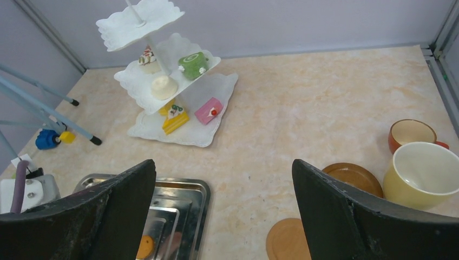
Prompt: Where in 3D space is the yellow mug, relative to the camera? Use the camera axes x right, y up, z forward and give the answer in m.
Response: (0.319, -0.078, 0.384)

